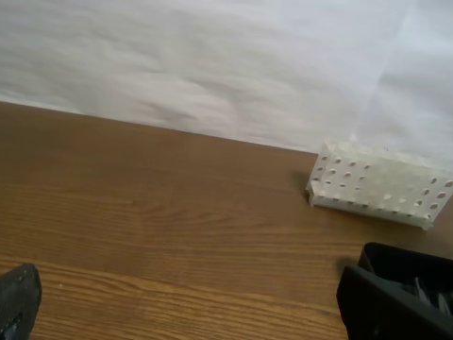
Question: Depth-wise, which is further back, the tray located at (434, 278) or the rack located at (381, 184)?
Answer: rack

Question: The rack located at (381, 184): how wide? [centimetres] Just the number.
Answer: 10.2

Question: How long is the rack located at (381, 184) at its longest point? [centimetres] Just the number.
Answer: 19.6

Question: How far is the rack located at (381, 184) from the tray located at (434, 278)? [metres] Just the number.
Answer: 0.150

